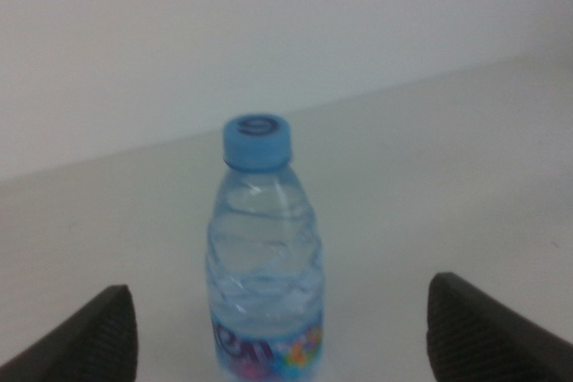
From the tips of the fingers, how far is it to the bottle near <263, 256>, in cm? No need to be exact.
12 cm
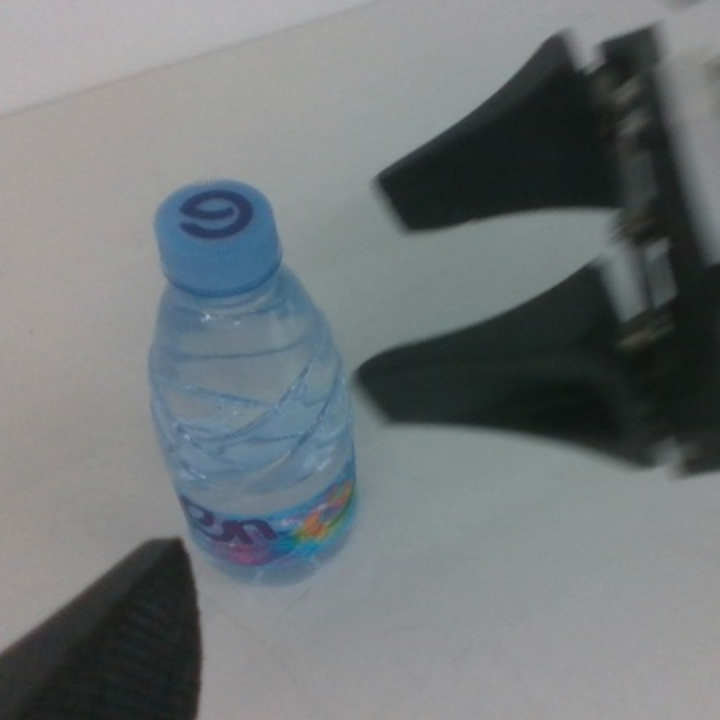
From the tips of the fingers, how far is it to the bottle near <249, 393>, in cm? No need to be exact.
16 cm
